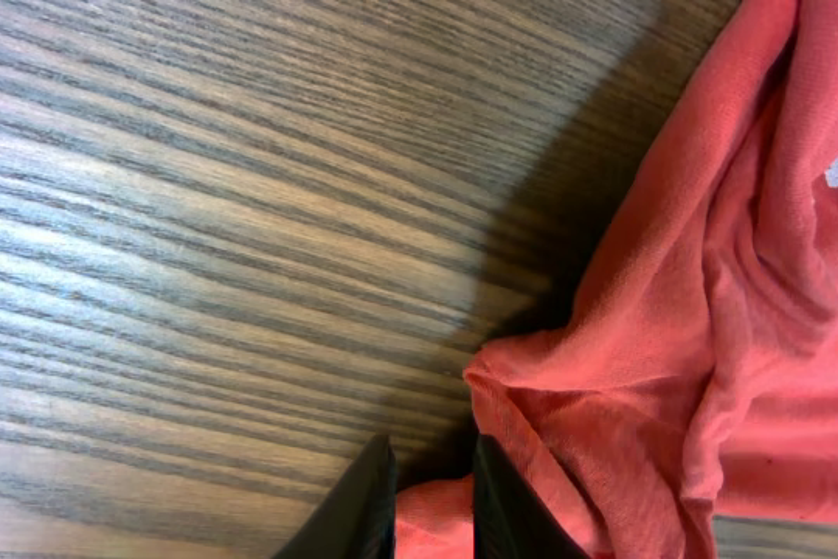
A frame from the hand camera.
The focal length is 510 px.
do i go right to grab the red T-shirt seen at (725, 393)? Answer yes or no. yes
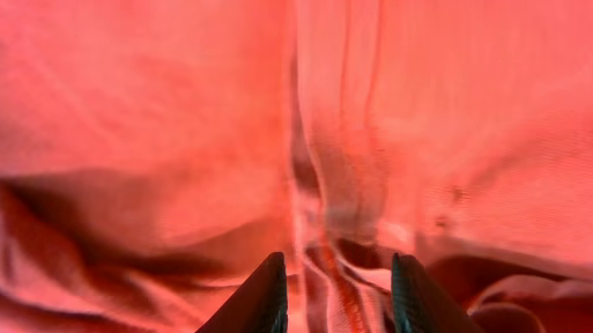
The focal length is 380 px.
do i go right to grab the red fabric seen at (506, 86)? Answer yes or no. yes
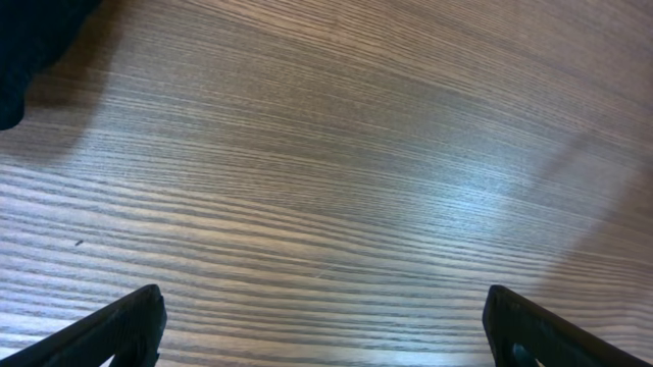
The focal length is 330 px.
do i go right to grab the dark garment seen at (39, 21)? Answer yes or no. no
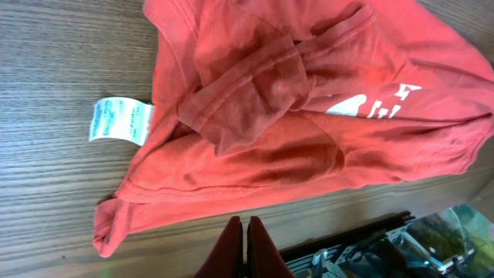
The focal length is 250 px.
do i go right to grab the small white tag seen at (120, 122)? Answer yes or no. no
